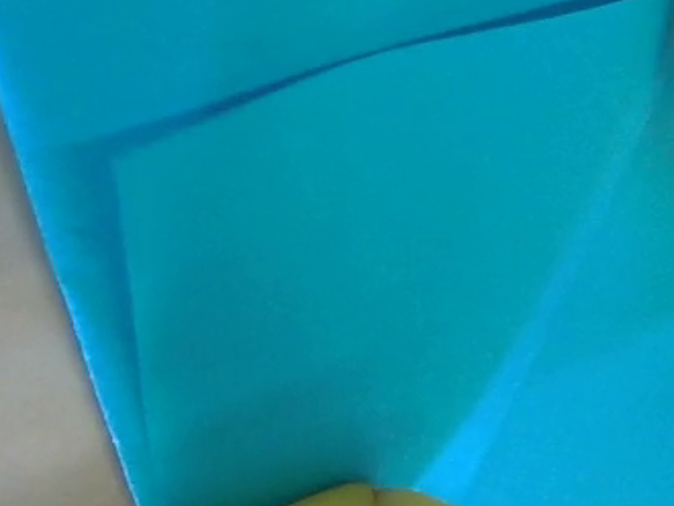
what is distance between point [591, 266] and point [344, 215]
a) 9.1 centimetres b) 19.4 centimetres c) 4.3 centimetres
c
If I'm looking through this camera, how far away is point [358, 470]?
a) 9.1 centimetres b) 17.3 centimetres c) 4.8 centimetres
a
Point [86, 409] to point [276, 496], how far? (in cm)
2.4 centimetres.
Out of point [532, 396] and point [276, 496], which one is the farther away?
a) point [276, 496] b) point [532, 396]
b
How far is point [86, 409] from me, looking through this camera?
a) 19.1 centimetres b) 11.6 centimetres c) 7.1 centimetres
c
Tell me how far into the scene point [581, 205] sits, measured from the camera.
a) 3.1 centimetres b) 5.6 centimetres c) 10.1 centimetres
c
